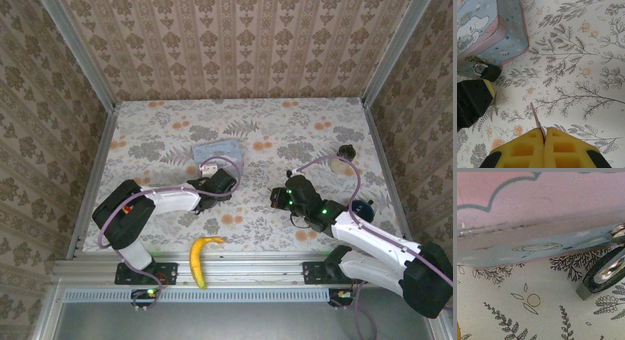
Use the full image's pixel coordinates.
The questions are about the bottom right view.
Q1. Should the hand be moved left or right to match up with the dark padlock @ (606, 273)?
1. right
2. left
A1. 1.

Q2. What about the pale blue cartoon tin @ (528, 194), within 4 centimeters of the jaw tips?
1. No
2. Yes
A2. 1.

